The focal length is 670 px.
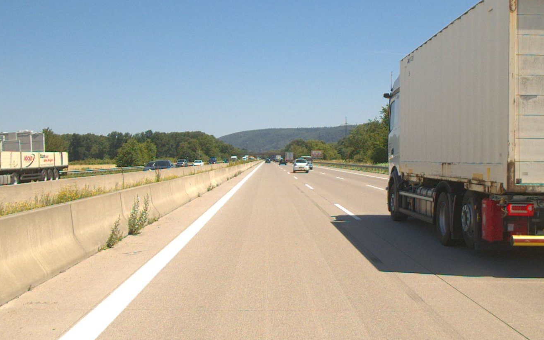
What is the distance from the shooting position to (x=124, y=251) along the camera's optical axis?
36.2 ft

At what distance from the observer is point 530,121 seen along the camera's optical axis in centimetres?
820

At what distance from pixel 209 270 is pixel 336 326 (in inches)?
128

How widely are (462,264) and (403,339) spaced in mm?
4387

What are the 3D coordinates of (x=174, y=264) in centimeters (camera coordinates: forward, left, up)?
(973, 141, -131)

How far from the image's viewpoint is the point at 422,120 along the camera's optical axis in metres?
14.1

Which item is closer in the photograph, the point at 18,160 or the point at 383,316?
the point at 383,316

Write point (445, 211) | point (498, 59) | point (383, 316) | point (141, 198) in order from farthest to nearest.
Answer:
point (141, 198) > point (445, 211) > point (498, 59) > point (383, 316)

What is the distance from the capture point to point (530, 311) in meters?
6.82

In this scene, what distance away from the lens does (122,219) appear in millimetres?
11809

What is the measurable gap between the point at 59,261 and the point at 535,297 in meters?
5.99

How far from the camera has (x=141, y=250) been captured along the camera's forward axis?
11104 millimetres

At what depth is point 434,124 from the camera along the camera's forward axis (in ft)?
42.4

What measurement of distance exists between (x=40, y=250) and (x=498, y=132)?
6.36m

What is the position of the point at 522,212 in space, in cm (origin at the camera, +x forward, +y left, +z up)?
(881, -331, -54)

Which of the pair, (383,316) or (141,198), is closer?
(383,316)

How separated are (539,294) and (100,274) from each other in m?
5.44

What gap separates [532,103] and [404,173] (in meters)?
7.65

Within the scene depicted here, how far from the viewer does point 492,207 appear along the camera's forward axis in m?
9.95

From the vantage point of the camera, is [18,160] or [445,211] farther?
[18,160]

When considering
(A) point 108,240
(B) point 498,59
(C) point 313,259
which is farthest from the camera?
(A) point 108,240

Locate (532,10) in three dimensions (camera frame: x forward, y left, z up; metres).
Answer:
(8.15, -3.20, 1.87)

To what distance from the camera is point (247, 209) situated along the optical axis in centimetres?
2035
